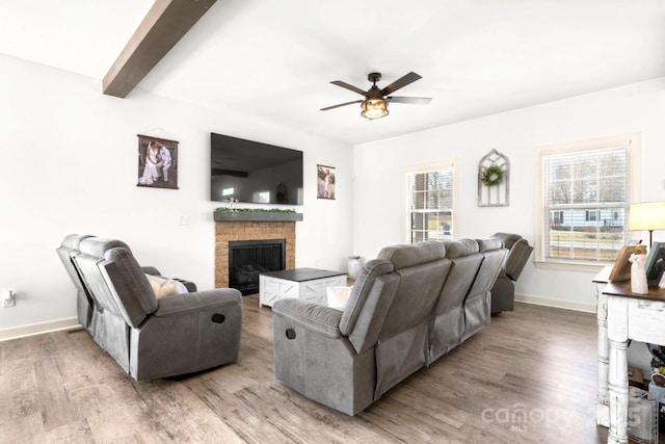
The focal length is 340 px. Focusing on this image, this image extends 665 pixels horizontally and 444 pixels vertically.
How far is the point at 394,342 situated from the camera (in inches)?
84.7

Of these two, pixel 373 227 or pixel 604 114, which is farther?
pixel 373 227

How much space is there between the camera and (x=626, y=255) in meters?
1.88

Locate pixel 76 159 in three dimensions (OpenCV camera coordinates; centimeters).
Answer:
(-287, -70, 375)

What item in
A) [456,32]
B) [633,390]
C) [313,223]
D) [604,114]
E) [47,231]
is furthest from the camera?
[313,223]

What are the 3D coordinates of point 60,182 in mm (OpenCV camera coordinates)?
(-2962, -430, 3654)

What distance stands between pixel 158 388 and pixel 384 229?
4963mm

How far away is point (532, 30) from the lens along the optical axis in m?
2.92

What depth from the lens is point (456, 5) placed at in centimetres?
260

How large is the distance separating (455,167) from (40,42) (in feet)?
17.9

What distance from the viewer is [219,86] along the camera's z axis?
4145 millimetres

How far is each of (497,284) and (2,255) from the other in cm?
531

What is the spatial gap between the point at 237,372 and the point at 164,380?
1.68 ft

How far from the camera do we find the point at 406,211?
20.8ft

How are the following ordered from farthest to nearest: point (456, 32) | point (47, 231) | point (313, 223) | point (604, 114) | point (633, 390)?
point (313, 223), point (604, 114), point (47, 231), point (456, 32), point (633, 390)

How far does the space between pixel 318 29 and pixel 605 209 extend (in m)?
4.20

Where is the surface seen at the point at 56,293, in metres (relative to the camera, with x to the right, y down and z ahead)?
(-2.99, 0.78, 3.63)

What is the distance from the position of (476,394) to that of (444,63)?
3103 mm

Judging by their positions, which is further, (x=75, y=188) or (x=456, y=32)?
(x=75, y=188)

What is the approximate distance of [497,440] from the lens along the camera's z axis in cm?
177

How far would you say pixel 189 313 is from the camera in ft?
7.89

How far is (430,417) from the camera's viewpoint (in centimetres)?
197

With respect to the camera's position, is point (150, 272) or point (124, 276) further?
point (150, 272)
